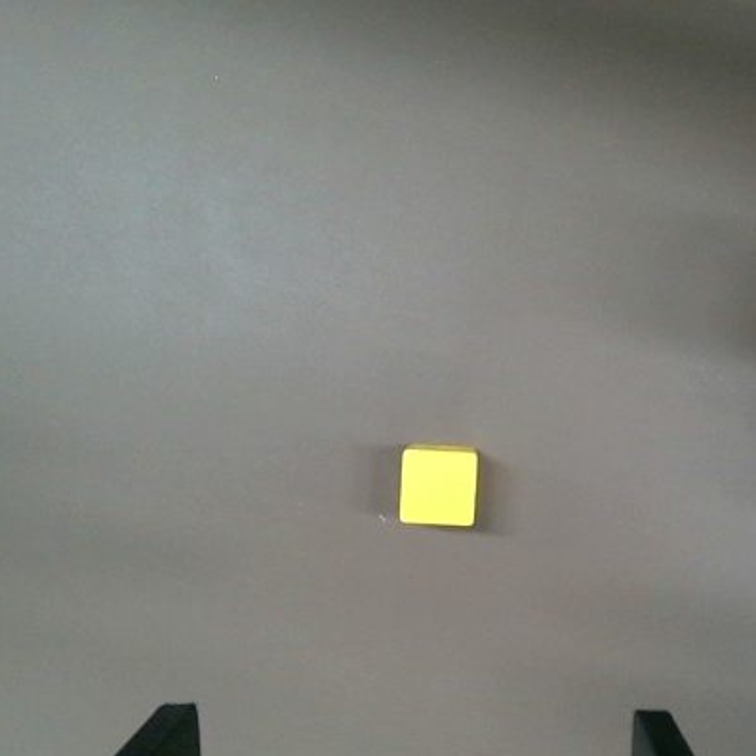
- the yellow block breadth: 5.1 centimeters.
